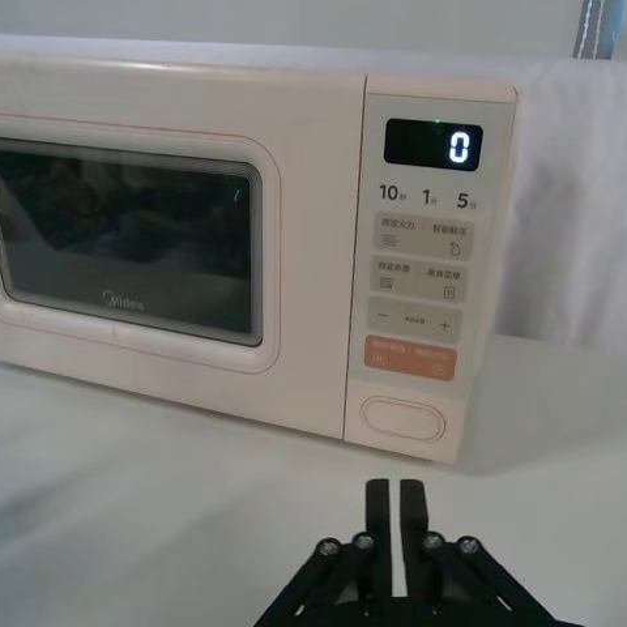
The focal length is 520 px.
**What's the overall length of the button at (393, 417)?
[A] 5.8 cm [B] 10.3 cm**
A

